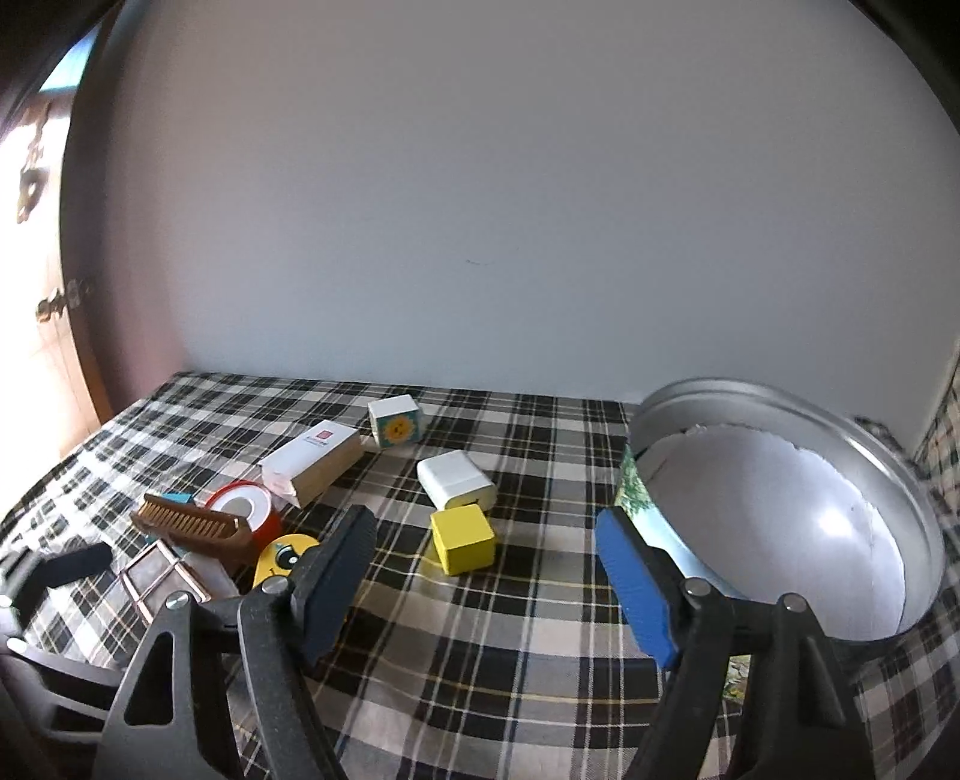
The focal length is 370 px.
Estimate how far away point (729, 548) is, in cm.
18.6
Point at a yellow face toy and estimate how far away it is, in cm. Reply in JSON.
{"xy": [285, 551], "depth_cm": 16.1}
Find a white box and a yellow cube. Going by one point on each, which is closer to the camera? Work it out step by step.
White box: pixel (451, 480), depth ≈ 23.1 cm
Yellow cube: pixel (465, 540), depth ≈ 18.4 cm
Depths: 18.4 < 23.1
Answer: yellow cube
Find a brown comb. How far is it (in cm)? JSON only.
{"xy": [218, 534], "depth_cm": 15.5}
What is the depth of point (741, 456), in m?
0.260
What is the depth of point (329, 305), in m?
0.380
